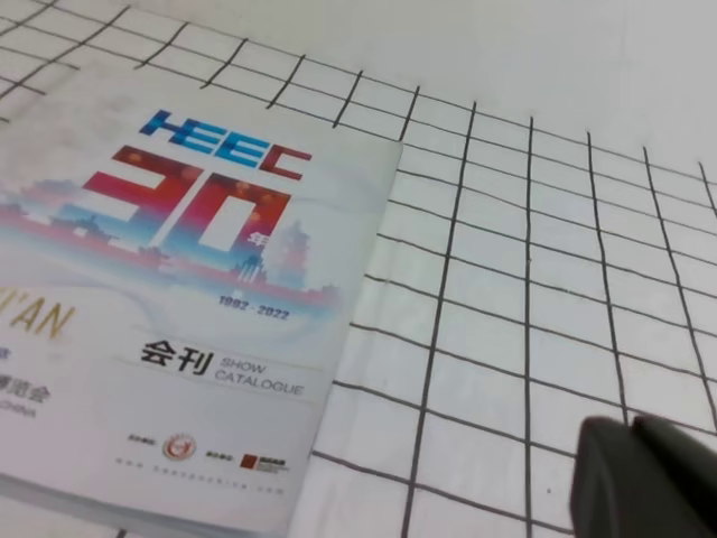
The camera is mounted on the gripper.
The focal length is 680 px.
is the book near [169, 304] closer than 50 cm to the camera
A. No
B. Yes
B
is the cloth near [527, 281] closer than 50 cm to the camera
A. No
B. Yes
B
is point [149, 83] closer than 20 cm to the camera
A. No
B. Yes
A
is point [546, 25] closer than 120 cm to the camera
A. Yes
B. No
A
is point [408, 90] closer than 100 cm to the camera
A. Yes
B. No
A
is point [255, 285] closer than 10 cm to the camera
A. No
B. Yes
A
